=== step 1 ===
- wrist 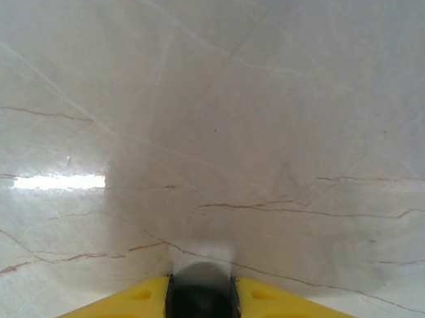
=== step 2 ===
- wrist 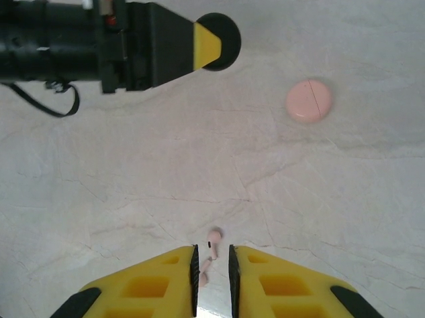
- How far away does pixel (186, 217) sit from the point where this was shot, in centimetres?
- ~33.3 centimetres
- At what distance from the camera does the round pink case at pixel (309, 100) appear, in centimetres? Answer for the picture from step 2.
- ~29.2 centimetres
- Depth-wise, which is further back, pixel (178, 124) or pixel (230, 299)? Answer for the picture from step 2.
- pixel (178, 124)
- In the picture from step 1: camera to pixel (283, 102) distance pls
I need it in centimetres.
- ~6.7 centimetres
